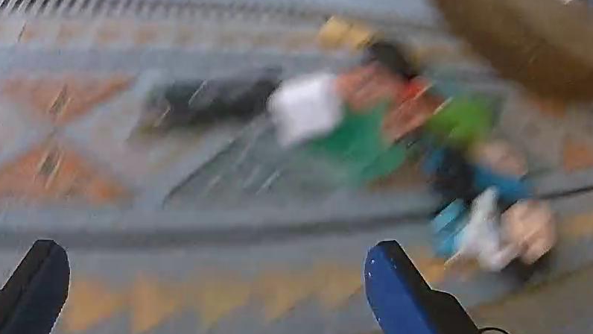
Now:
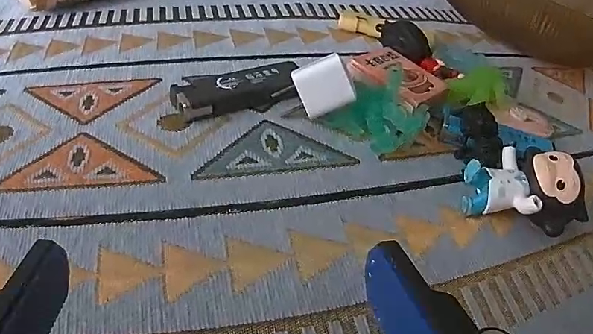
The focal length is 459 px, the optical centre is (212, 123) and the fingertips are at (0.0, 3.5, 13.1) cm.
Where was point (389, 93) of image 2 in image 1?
[372, 122]
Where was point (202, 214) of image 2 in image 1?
[174, 239]
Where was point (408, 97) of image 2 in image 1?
[391, 127]
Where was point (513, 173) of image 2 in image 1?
[488, 219]
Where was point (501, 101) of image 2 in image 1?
[481, 135]
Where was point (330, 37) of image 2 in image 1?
[315, 44]
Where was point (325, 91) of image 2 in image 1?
[308, 117]
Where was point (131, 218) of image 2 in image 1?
[103, 238]
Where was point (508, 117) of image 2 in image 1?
[486, 157]
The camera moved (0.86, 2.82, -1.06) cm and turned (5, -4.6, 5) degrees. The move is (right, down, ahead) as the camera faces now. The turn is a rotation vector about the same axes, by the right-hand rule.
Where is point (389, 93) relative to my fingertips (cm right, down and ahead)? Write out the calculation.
Same point in image 1: (372, 122)
Lens distortion: small
With the camera's turn undone = (372, 122) rotated by (-5, 4.6, -5) degrees = (416, 147)
Shift in y = 147 - 93 = 54 px
Pixels from centre = 147 - 123 = 24 px
Depth = (focal length * move down - pixels from centre * move ahead) / shift = (459 * 2.82 - 24 * (-1.06)) / 54 = (1294.38 - (-25.44)) / 54 = 1319.82 / 54 = 24.4 cm
Right of the camera ≈ 9.9 cm
Down from the camera ≈ -1.7 cm
Offset = (right, down, depth) - fingertips = (9.9, -1.7, 24.4) - (0.0, 3.5, 13.1) = (9.9, -5.2, 11.3) cm
Would closing now pinch that exact spot? no
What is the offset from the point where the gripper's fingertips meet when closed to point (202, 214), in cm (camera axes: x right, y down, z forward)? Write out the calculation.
Same point in image 1: (174, 239)
Lens distortion: small
With the camera's turn undone = (174, 239) rotated by (-5, 4.6, -5) degrees = (223, 284)
Shift in y = 284 - 214 = 70 px
Pixels from centre = 284 - 123 = 161 px
Depth = (focal length * move down - pixels from centre * move ahead) / shift = (459 * 2.82 - 161 * (-1.06)) / 70 = (1294.38 - (-170.66)) / 70 = 1465.04 / 70 = 20.9 cm
Right of the camera = (x - centre x) * depth / focal length = (202 - 212) * 20.9 / 459 = -0.5 cm
Down from the camera = (y - centre y) * depth / focal length = (214 - 123) * 20.9 / 459 = 4.1 cm
Offset = (right, down, depth) - fingertips = (-0.5, 4.1, 20.9) - (0.0, 3.5, 13.1) = (-0.5, 0.6, 7.8) cm
Would closing now pinch that exact spot? no
